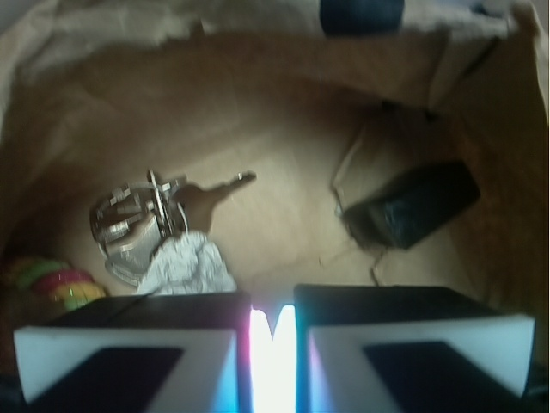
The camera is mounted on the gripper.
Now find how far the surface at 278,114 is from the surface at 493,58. 0.111 meters
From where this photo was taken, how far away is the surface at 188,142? 0.153 meters
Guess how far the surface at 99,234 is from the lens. 0.145 meters
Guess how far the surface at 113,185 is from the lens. 0.147 meters
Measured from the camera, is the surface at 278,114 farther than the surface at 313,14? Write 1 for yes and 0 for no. 1
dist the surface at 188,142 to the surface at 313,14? 0.105 meters
